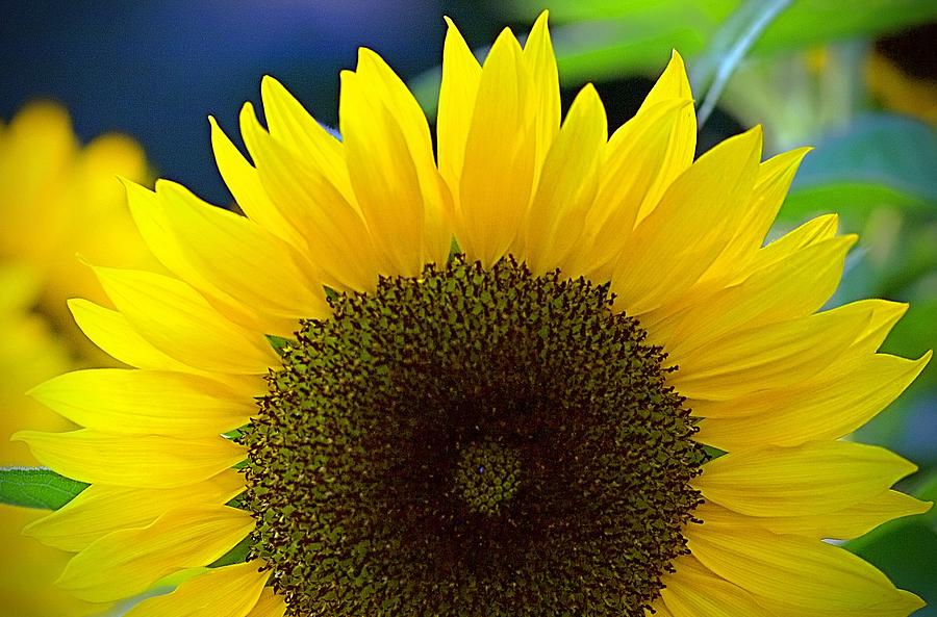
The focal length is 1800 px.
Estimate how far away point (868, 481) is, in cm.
38.8
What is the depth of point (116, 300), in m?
0.393
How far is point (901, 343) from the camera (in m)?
0.517
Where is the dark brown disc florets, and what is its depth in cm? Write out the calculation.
Location: (471, 453)
Endpoints: (249, 462), (699, 446)
Span in the image = √((699 − 249)² + (462 − 446)²) = 450 px
Actual span ≈ 10.0 cm
Distance from the camera = focal length × actual span ÷ span in the image = 1800 × 10.0 ÷ 450 = 40.0 cm
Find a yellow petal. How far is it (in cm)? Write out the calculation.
Location: (497, 156)
Endpoints: (484, 264), (509, 31)
Span in the image = √((509 − 484)² + (264 − 31)²) = 234 px
Actual span ≈ 5.0 cm
Distance from the camera = focal length × actual span ÷ span in the image = 1800 × 5.0 ÷ 234 = 38.5 cm
